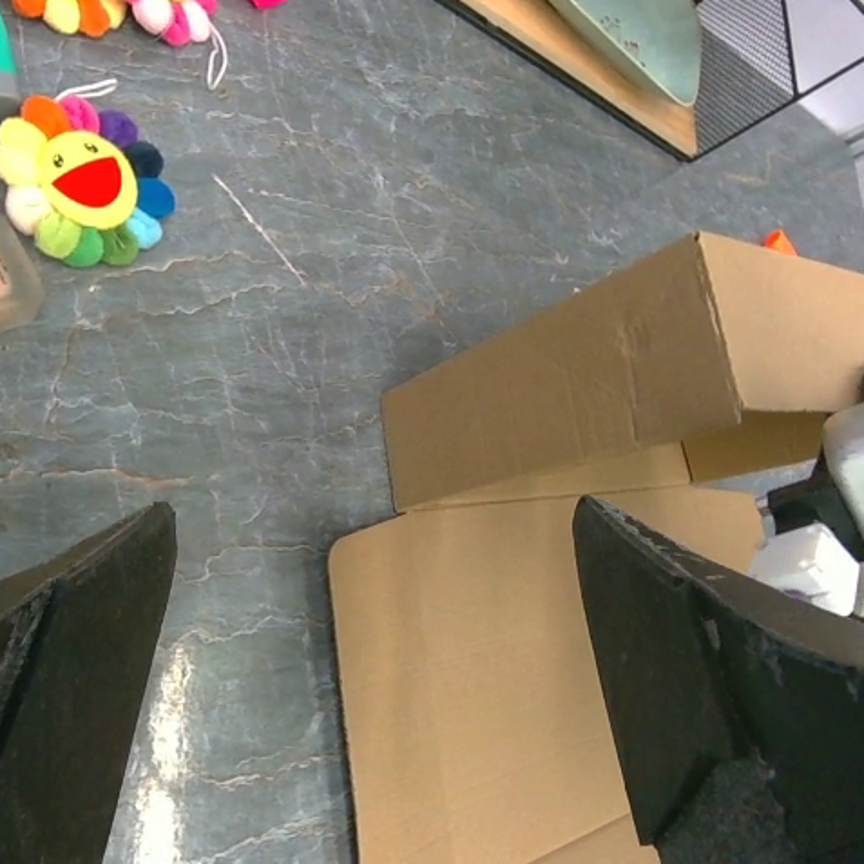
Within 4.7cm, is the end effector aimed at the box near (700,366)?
nope
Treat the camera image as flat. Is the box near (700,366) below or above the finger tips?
above
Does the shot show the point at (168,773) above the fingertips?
nope
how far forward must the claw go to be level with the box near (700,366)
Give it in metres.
roughly 0.077m
